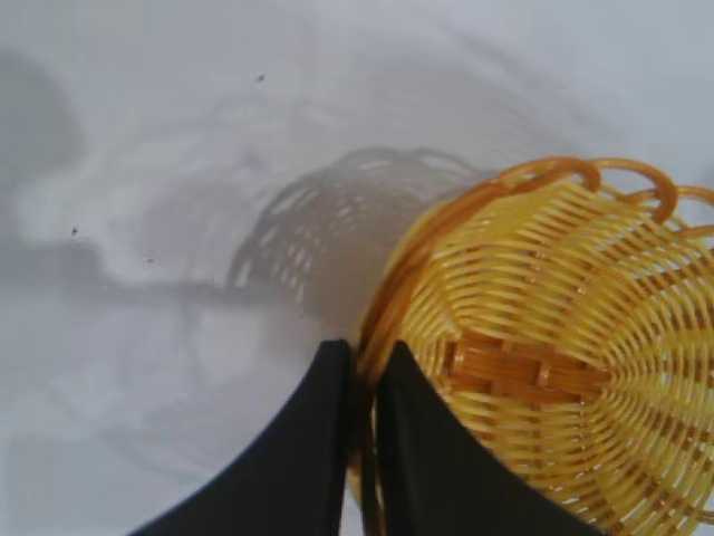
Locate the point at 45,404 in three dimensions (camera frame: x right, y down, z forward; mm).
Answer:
(-78, 37, 142)

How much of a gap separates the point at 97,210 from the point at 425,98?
0.113 m

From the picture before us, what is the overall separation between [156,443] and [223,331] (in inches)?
1.35

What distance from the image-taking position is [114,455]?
151mm

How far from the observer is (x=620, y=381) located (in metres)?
0.202

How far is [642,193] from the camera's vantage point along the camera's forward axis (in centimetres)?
25.7

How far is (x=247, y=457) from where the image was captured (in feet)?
0.260

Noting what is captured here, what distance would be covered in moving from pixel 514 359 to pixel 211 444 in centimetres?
10.1

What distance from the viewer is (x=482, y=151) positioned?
0.216 m

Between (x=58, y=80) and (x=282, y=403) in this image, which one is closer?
(x=58, y=80)

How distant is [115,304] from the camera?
150mm

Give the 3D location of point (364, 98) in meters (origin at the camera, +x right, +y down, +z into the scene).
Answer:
(0.000, -0.050, 0.188)

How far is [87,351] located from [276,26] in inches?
4.12

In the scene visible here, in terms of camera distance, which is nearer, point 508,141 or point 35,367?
point 35,367

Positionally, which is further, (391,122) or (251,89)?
(391,122)

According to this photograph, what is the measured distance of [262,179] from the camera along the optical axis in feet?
0.559

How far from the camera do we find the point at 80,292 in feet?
0.477

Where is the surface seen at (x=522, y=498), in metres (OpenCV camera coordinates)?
(0.019, 0.029, 0.068)

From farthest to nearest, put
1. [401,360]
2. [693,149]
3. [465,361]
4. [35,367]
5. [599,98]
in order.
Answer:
[693,149] > [599,98] > [465,361] > [35,367] > [401,360]

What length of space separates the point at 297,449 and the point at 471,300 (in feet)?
0.387

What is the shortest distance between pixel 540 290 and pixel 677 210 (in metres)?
0.120

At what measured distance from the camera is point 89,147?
0.146 meters

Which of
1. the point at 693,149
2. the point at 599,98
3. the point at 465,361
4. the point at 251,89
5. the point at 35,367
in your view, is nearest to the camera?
the point at 35,367
